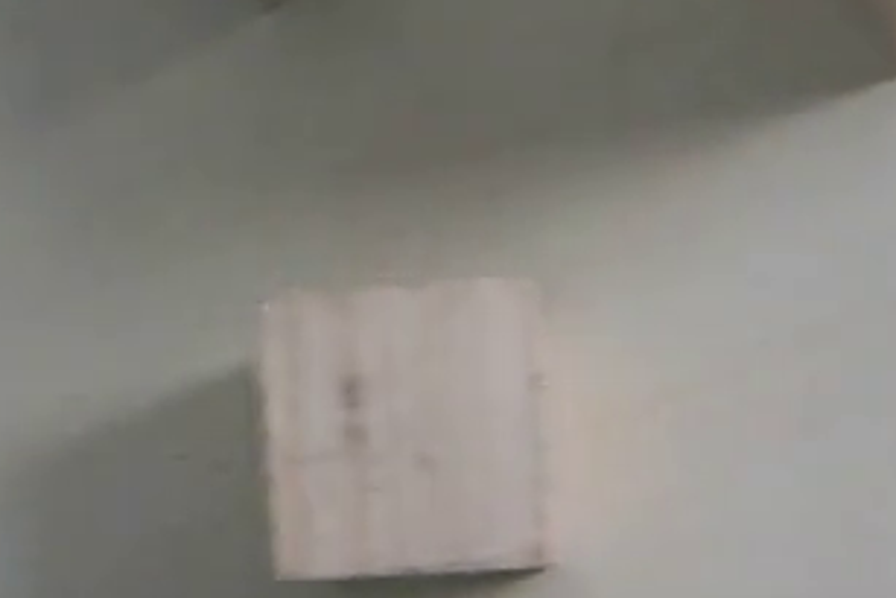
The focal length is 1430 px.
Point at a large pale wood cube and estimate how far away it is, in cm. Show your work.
Pixel: (404, 395)
Edge pixels: (398, 290), (410, 573)
Size in pixels = √((410 - 398)² + (573 - 290)²) = 283 px
Actual size ≈ 4.8 cm
Depth = focal length · actual size / size in pixels = 1430 · 4.8 / 283 = 24.3 cm
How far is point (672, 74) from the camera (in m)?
0.292
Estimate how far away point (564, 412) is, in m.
0.289
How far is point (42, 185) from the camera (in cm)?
30.3
